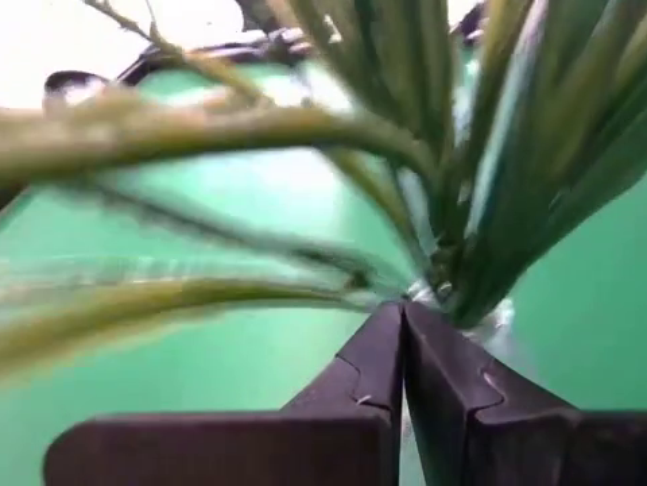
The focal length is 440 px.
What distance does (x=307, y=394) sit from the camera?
63 millimetres

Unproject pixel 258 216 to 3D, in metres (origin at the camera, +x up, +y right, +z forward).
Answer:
(0.023, -0.057, 0.394)

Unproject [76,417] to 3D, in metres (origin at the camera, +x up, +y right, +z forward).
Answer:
(-0.101, -0.142, 0.261)

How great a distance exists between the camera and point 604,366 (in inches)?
9.26

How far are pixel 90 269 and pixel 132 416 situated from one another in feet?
1.235

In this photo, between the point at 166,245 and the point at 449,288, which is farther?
the point at 166,245

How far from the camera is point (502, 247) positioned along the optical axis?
0.118 m

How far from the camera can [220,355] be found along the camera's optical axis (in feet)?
0.919

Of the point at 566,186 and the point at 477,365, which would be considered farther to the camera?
the point at 566,186

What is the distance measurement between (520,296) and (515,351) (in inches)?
1.84

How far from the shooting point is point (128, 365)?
28.5 centimetres

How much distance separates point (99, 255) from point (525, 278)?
1.120ft

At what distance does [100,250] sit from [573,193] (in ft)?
1.239

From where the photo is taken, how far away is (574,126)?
0.103 metres

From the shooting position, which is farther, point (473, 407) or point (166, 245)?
point (166, 245)

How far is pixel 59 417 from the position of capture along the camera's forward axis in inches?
10.34

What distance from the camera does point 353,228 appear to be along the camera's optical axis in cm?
36.5
